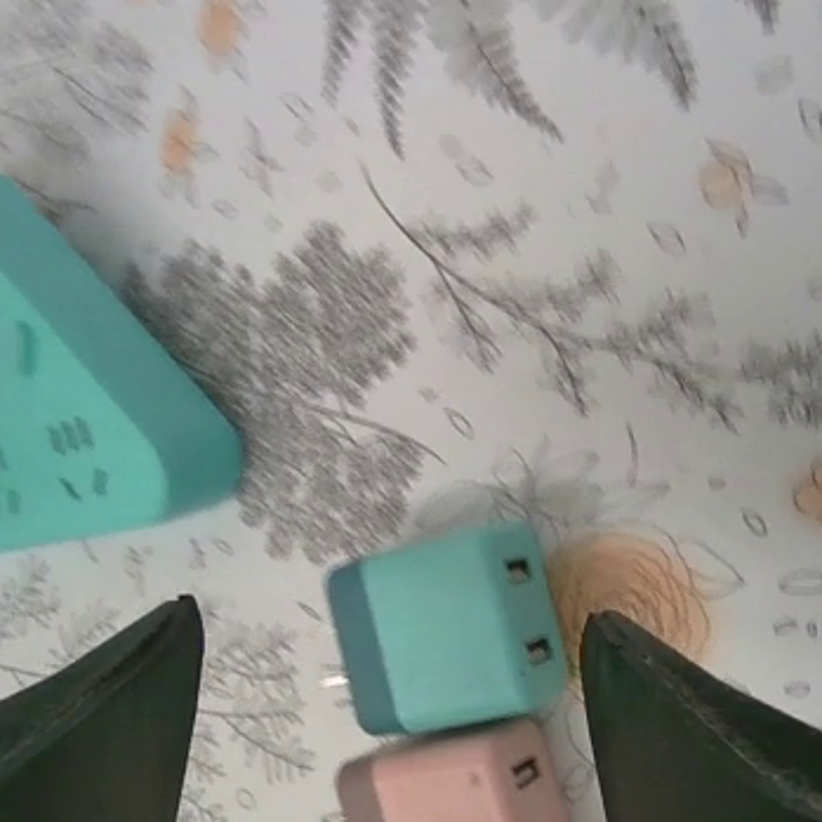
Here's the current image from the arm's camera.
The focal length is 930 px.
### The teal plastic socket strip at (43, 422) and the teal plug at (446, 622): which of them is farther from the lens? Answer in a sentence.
That would be the teal plastic socket strip.

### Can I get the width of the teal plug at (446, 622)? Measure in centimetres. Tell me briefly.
Close to 4.8cm.

